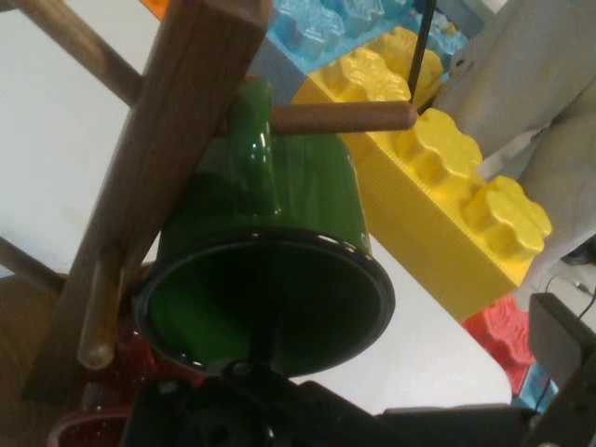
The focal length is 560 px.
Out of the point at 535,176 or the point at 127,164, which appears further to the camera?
the point at 535,176

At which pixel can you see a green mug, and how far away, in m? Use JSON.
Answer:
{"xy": [271, 234], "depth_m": 0.165}

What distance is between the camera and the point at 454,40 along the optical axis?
108.7 centimetres

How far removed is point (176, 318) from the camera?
0.689ft

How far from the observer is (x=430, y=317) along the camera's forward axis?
0.553 metres

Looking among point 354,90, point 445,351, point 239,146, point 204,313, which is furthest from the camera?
point 354,90

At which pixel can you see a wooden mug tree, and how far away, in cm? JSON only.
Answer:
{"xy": [159, 186], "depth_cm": 17.8}

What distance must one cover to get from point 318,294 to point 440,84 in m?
0.865

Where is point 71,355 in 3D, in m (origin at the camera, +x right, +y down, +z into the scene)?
(-0.111, 0.064, 0.276)

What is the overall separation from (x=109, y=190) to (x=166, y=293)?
4.3cm

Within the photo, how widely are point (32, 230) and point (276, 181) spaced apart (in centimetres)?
29.0

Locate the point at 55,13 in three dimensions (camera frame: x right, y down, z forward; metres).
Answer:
(-0.060, -0.052, 0.141)

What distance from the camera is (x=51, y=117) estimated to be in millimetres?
462

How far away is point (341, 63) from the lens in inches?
33.18

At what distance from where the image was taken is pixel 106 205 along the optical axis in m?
0.189

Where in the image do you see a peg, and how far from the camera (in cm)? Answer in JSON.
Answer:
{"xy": [345, 115], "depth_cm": 16.8}

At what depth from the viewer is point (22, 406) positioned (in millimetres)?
327

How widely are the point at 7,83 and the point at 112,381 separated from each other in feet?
1.018

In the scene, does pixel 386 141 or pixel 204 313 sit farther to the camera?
pixel 386 141

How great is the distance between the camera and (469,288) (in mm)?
870
